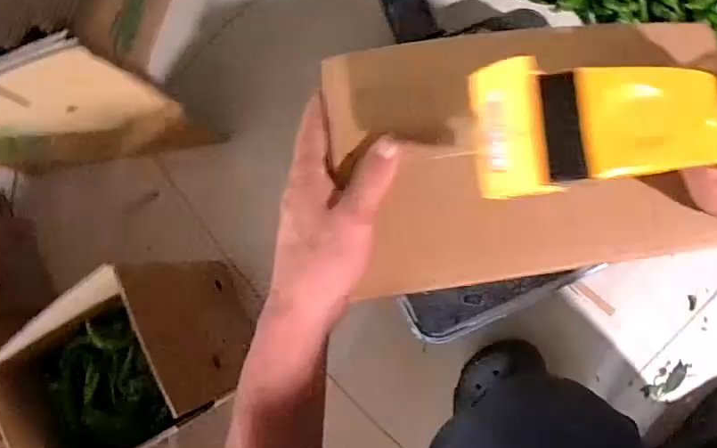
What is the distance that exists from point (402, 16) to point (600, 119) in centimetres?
48.7

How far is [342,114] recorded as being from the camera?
370 mm

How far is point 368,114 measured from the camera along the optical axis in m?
0.371

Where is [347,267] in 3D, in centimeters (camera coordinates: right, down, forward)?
(-0.7, 2.6, 33.6)

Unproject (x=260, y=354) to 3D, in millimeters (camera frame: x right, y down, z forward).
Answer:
(-62, 75, 320)

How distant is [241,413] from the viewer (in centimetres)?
31.8

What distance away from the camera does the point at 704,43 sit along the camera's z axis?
318mm

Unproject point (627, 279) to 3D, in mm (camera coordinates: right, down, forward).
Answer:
(350, 72, 650)

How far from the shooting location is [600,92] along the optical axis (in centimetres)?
24.1

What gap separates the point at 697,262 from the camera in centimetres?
63.2

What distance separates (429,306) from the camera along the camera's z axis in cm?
62.0

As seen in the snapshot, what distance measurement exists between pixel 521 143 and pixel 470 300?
0.397 m

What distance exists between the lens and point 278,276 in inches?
13.10

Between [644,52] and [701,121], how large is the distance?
0.106 m

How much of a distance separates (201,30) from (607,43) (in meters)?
0.641

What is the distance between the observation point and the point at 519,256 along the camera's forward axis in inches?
14.17
